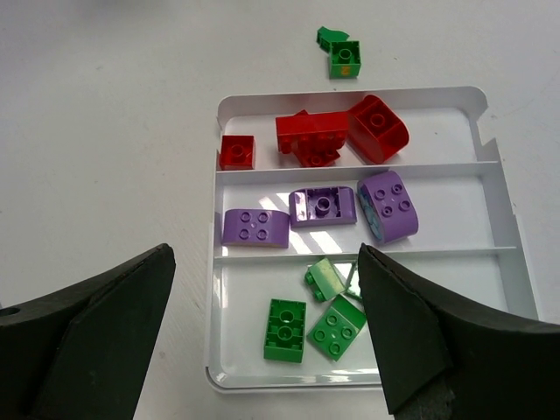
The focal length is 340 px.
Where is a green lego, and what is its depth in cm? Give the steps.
Location: (286, 315)
Edges: (282, 360), (288, 301)
Size in the image = √((288 − 282)² + (360 − 301)²) = 59 px
True size ≈ 5.1 cm
Depth = focal length × true size / size in the image = 340 × 5.1 / 59 = 29.4 cm
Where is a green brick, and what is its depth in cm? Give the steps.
Location: (324, 280)
Edges: (313, 264), (333, 297)
Size in the image = √((333 − 313)² + (297 − 264)²) = 39 px
True size ≈ 3.2 cm
Depth = focal length × true size / size in the image = 340 × 3.2 / 39 = 27.9 cm
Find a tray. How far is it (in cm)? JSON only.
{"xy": [465, 247], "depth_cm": 32.2}
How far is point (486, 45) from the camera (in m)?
0.388
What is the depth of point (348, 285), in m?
0.310
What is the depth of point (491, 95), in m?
0.370
